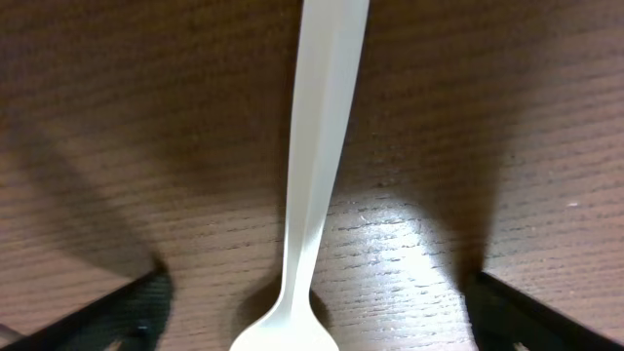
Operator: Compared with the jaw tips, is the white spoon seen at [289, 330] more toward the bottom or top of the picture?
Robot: Bottom.
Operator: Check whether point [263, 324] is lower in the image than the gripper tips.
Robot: Yes.
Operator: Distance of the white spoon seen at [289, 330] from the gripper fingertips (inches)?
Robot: 0.6in.
